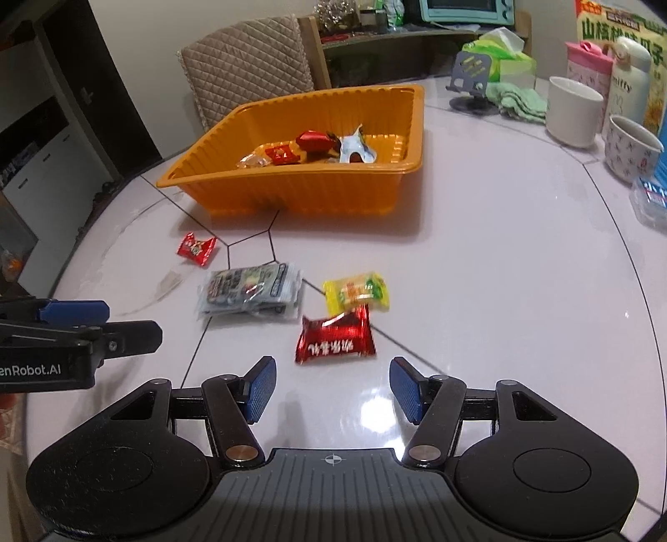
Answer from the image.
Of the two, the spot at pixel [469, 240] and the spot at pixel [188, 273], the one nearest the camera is the spot at pixel [469, 240].
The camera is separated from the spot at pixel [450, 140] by 13.8 inches.
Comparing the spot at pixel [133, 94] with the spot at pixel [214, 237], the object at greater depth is the spot at pixel [133, 94].
